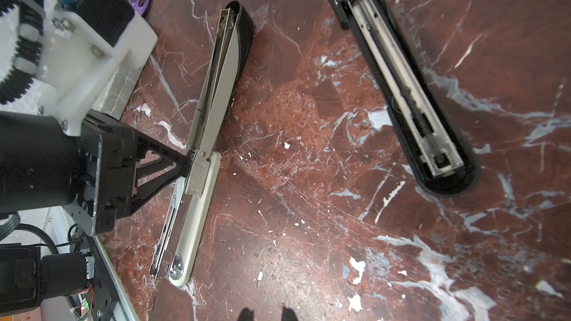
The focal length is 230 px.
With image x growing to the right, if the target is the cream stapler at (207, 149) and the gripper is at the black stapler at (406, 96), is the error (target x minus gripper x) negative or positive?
Negative
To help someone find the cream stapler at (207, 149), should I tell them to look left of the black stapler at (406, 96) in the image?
Yes
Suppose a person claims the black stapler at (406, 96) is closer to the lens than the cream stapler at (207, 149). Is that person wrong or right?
Right
